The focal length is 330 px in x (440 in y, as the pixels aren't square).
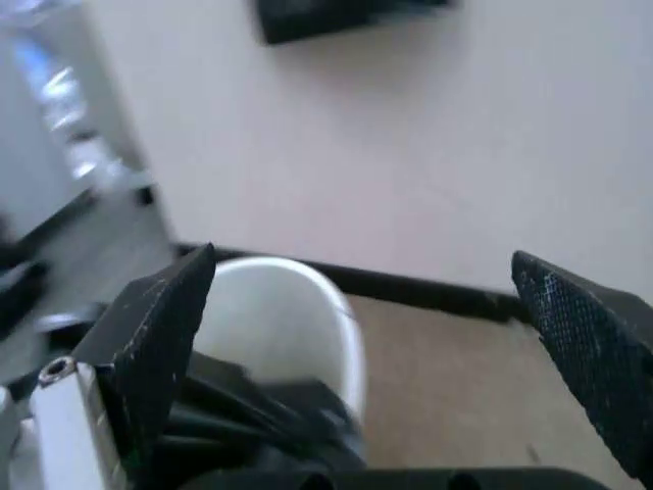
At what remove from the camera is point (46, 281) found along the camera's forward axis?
0.96 metres

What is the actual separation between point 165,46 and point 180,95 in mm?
71

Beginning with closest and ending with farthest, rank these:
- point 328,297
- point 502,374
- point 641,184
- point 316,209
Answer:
point 328,297, point 641,184, point 502,374, point 316,209

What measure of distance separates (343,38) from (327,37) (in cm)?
2.7

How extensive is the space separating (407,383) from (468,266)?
0.19 m

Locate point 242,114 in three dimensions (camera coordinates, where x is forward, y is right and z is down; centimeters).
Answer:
(64.1, -15.6, -19.0)

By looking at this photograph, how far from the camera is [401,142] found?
53.8 cm

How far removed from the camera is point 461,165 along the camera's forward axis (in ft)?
1.69

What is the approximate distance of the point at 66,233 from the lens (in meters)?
1.15

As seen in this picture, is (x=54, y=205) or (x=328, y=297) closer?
(x=328, y=297)

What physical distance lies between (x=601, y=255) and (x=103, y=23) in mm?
959

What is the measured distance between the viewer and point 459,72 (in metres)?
0.46

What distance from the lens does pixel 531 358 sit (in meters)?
0.55

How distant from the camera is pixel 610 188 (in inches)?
17.60

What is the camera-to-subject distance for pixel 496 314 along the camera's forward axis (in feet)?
1.98

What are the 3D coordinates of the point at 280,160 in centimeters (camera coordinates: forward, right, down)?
(65.3, -8.5, -12.5)

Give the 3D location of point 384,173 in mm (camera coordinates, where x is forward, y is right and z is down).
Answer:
(575, 106, -95)

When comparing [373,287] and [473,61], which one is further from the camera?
[373,287]

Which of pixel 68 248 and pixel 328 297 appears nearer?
pixel 328 297

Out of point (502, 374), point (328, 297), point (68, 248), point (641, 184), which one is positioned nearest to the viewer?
point (328, 297)

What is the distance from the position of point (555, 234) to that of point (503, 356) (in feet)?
0.58

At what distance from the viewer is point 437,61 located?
0.47m

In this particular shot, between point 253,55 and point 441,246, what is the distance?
417 millimetres
